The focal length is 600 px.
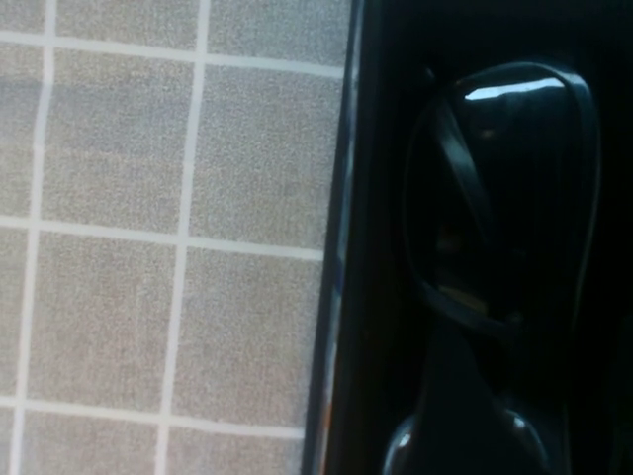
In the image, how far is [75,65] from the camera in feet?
0.509

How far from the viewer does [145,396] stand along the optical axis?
0.520ft

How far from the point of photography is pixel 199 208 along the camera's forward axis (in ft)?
0.512

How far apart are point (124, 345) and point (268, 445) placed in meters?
0.046

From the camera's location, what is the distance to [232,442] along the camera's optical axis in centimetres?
15.9

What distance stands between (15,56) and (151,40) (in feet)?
0.117

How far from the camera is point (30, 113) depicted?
15.6cm

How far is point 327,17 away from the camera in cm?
15.4

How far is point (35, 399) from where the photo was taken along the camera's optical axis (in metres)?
0.159

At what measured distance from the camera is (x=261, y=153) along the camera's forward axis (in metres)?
0.155

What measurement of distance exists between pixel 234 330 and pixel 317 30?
0.263ft

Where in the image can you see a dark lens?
[514,148]

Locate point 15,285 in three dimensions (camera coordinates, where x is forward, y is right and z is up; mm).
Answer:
(158, -78, -9)

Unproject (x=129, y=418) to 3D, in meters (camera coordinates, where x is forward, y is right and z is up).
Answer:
(0.159, -0.049, -0.044)

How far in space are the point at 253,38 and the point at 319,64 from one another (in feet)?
0.060
